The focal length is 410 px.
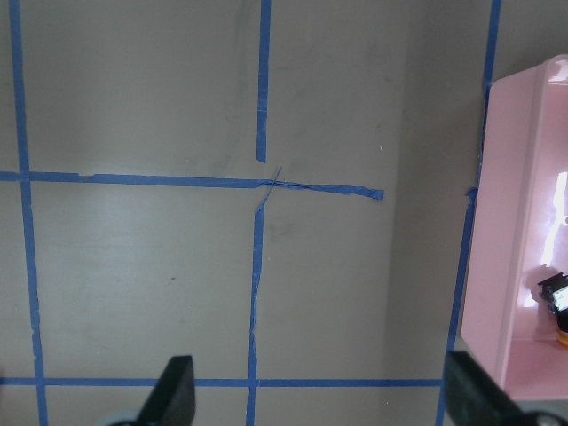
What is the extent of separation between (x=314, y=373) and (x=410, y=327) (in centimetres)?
12.6

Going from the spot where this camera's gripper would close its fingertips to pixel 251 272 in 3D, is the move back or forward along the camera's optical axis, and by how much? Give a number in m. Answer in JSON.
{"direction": "forward", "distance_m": 0.300}

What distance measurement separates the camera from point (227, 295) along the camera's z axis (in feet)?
1.523

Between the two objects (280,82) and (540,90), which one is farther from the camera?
(280,82)

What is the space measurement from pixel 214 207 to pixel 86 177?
135mm

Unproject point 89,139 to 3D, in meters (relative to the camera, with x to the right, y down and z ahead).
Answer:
(-0.200, -0.076, 0.420)

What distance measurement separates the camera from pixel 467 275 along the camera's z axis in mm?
478

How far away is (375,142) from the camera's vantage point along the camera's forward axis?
0.440m

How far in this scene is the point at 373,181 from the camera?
1.470ft

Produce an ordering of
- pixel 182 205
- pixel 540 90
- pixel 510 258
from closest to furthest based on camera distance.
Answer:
pixel 540 90, pixel 510 258, pixel 182 205

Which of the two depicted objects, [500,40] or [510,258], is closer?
[510,258]

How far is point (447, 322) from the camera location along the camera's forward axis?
1.604ft

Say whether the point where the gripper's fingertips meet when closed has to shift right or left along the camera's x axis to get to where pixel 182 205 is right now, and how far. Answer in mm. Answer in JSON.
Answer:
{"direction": "left", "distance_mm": 122}

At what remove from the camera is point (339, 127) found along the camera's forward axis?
434 millimetres

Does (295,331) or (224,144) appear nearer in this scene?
(224,144)

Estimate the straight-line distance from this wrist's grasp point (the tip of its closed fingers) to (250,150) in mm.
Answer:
304

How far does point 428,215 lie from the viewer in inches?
18.11

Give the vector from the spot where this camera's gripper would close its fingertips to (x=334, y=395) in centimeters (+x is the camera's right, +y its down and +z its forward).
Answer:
(4.7, 16.2, 33.8)

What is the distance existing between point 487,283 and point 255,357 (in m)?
0.269

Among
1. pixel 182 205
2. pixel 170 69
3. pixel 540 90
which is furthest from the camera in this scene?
pixel 182 205

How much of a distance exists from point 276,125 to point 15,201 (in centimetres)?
28.3

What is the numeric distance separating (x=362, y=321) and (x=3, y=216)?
409mm

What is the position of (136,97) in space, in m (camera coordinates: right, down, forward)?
(-0.150, -0.118, 0.415)

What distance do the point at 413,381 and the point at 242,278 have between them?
0.246 m

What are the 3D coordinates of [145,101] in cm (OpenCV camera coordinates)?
(-14.2, -11.4, 41.6)

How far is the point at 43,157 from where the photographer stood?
0.421m

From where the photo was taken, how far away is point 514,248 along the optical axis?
1.248ft
